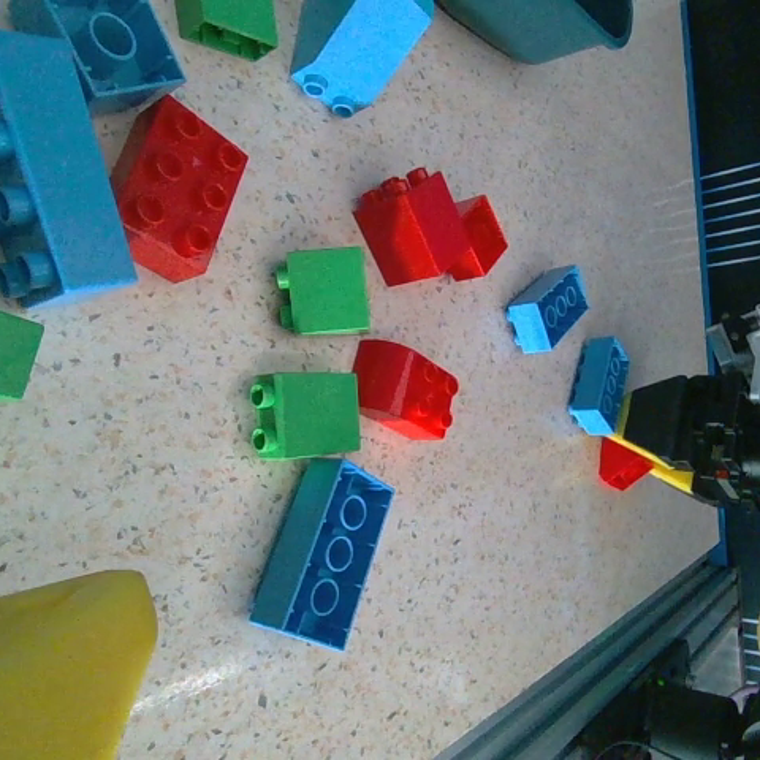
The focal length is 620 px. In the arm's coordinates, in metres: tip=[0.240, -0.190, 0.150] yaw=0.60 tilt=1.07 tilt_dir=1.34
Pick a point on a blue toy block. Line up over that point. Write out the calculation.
Blue toy block: at (26, 146)
Where the gripper would land: (68, 542)
Gap right in the picture ≈ -0.032 m
Gap up in the picture ≈ 0.098 m
Picture right, in the arm's axes = (cos(yaw), sin(yaw)) = (cos(0.60), sin(0.60)) = (0.825, 0.565)
Picture up, in the arm's axes = (-sin(yaw), cos(yaw)) = (-0.565, 0.825)
Move = gap right · picture right + gap up · picture up = -0.032 · (0.825, 0.565) + 0.098 · (-0.565, 0.825) = (-0.082, 0.063) m
New position = tip + move = (0.240, -0.190) + (-0.082, 0.063) = (0.158, -0.127) m
Length of the move = √((-0.082)² + 0.063²) = 0.103 m
Lined up before the move (within 0.02 m)? 0.103 ≥ 0.02, so no
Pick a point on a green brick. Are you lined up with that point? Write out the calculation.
Green brick: at (307, 410)
Where the gripper would land: (68, 542)
Gap right in the picture ≈ 0.072 m
Gap up in the picture ≈ 0.044 m
Picture right, in the arm's axes = (cos(yaw), sin(yaw)) = (cos(0.60), sin(0.60)) = (0.825, 0.565)
Picture up, in the arm's axes = (-sin(yaw), cos(yaw)) = (-0.565, 0.825)
Move = gap right · picture right + gap up · picture up = 0.072 · (0.825, 0.565) + 0.044 · (-0.565, 0.825) = (0.035, 0.077) m
New position = tip + move = (0.240, -0.190) + (0.035, 0.077) = (0.275, -0.113) m
Length of the move = √(0.035² + 0.077²) = 0.085 m
Lined up (within 0.02 m)? 0.085 ≥ 0.02, so no
